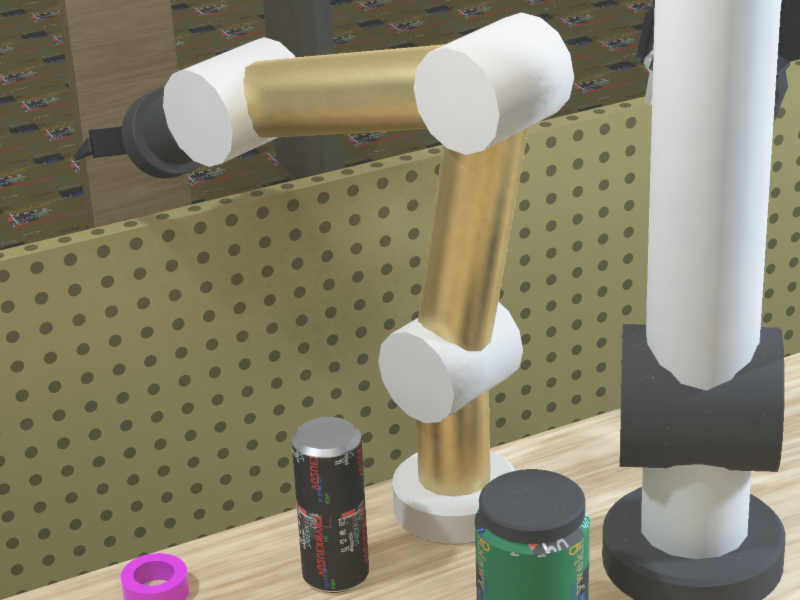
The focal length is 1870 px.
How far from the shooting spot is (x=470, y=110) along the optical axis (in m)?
1.299

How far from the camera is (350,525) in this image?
56.30 inches

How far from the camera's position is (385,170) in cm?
175.4

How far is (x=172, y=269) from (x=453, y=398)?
1.238 ft

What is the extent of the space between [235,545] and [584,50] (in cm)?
352.5

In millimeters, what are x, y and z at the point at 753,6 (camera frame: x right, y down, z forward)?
(228, -190, 1208)

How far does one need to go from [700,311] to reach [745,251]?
0.054 meters

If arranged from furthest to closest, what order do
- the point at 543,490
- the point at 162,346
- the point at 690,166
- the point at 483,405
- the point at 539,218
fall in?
the point at 539,218 → the point at 162,346 → the point at 483,405 → the point at 543,490 → the point at 690,166

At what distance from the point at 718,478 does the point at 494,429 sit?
0.578 metres

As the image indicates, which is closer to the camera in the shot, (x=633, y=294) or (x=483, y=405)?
(x=483, y=405)

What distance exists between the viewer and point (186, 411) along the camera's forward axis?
5.803 feet

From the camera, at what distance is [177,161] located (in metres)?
1.555

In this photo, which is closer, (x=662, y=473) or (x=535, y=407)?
(x=662, y=473)

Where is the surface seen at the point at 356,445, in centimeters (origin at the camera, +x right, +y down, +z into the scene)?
(-3.3, 10.9, 140.6)

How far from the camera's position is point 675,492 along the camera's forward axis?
4.591 ft

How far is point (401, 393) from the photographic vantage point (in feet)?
4.826

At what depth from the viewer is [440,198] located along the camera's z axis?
1377 mm

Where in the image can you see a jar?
(532,538)
